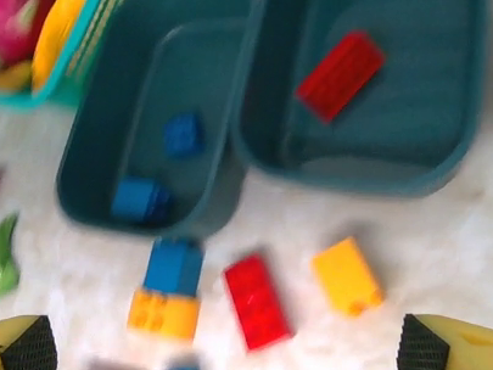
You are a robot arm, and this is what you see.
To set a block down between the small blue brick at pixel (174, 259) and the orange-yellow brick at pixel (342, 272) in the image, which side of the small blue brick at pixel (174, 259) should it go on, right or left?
Right.
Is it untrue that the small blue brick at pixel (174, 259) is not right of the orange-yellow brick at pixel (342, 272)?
No.
